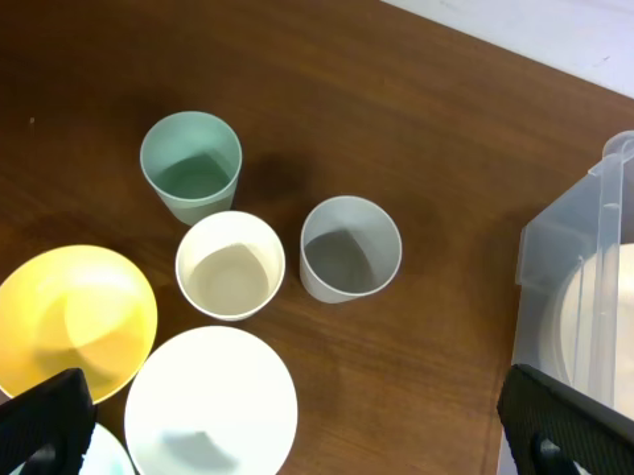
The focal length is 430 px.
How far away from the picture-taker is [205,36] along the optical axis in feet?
1.554

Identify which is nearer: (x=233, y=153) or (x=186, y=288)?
(x=186, y=288)

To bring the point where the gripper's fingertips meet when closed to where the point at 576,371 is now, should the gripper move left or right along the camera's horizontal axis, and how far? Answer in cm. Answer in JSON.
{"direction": "right", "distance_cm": 17.2}

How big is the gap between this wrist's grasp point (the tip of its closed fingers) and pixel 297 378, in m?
0.279

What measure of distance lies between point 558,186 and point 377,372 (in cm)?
29.1

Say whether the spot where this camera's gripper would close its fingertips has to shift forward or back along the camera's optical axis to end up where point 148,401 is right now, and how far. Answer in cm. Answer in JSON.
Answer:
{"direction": "forward", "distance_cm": 21.6}

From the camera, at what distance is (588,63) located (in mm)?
523

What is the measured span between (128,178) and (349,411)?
29.1 cm

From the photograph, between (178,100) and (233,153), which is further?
(178,100)

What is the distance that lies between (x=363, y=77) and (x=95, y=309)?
0.366 metres

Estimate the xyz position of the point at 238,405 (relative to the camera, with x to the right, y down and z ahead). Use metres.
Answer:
(-0.063, 0.135, 0.341)

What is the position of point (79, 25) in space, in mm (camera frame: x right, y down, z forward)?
(-258, -231, 454)

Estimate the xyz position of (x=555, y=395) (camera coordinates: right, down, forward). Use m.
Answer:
(0.043, 0.029, 0.079)

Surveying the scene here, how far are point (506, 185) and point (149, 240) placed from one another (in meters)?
0.367

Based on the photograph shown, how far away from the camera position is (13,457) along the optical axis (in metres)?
0.068

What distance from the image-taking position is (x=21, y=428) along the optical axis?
0.229 ft

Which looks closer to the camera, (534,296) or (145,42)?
(534,296)

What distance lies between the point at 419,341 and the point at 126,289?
25.9 centimetres

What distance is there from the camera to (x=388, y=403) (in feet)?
1.200

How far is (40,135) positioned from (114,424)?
0.915ft

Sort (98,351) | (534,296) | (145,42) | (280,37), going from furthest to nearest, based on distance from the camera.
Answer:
(280,37) → (145,42) → (534,296) → (98,351)

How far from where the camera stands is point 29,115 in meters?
0.408

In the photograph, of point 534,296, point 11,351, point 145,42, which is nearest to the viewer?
point 11,351

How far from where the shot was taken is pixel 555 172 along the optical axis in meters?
0.481

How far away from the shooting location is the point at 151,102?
17.06 inches

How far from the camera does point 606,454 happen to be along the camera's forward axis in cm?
6.6

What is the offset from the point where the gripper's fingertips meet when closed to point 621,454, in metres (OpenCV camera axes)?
(0.049, -0.002, -0.031)
